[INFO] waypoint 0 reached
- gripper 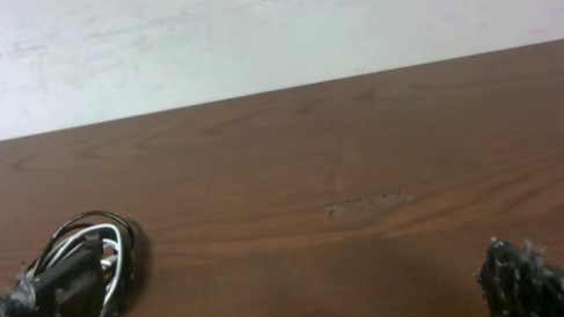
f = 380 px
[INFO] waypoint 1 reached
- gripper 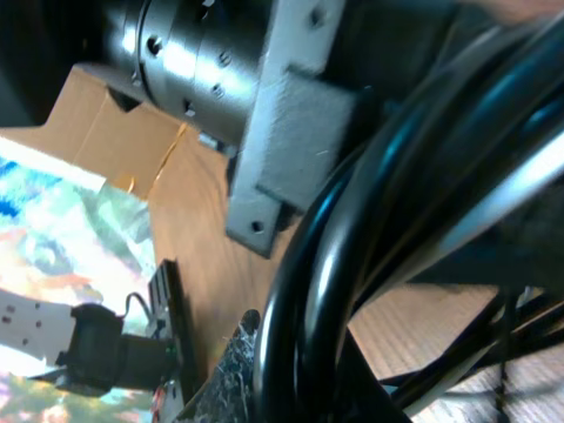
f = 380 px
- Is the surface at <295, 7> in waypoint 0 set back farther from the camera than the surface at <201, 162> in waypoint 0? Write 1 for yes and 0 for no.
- 1
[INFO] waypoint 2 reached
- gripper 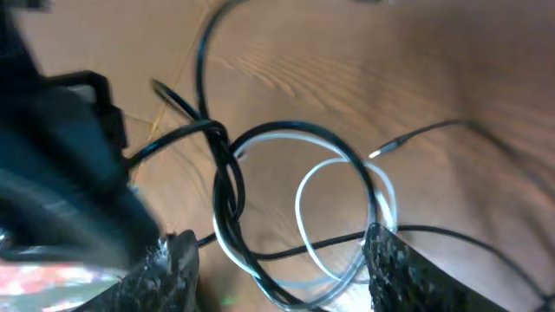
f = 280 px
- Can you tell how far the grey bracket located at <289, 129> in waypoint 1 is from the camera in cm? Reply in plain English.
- Along the camera's viewing axis, the grey bracket located at <289, 129> in waypoint 1 is 6.9 centimetres out.
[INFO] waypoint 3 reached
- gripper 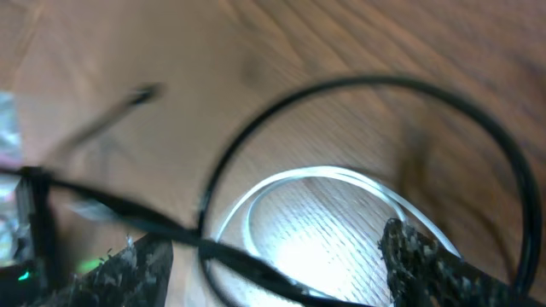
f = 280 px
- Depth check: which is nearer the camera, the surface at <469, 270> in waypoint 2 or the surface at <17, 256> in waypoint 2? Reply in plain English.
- The nearer to the camera, of the surface at <469, 270> in waypoint 2 and the surface at <17, 256> in waypoint 2, is the surface at <17, 256> in waypoint 2.
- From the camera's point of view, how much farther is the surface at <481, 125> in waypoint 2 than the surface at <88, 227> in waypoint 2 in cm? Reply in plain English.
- From the camera, the surface at <481, 125> in waypoint 2 is more distant than the surface at <88, 227> in waypoint 2 by 16.2 centimetres.
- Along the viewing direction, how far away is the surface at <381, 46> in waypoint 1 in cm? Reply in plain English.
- The surface at <381, 46> in waypoint 1 sits 7.1 centimetres from the camera.
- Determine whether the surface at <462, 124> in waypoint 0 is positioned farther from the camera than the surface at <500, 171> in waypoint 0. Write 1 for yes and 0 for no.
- 1
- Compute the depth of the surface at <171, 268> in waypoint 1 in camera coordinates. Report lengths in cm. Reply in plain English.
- In camera coordinates, the surface at <171, 268> in waypoint 1 has a depth of 63.3 centimetres.
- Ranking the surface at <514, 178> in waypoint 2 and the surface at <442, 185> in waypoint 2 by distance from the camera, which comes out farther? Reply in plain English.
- Of the surface at <514, 178> in waypoint 2 and the surface at <442, 185> in waypoint 2, the one sitting further away is the surface at <442, 185> in waypoint 2.
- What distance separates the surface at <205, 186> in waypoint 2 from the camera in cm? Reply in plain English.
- The distance from the camera to the surface at <205, 186> in waypoint 2 is 58.5 centimetres.
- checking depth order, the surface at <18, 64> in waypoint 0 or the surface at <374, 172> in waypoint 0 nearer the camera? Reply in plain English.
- Comparing the surface at <18, 64> in waypoint 0 and the surface at <374, 172> in waypoint 0, the smaller distance from the camera belongs to the surface at <374, 172> in waypoint 0.
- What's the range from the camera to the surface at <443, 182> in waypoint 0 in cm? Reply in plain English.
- In camera coordinates, the surface at <443, 182> in waypoint 0 has a depth of 35.5 centimetres.
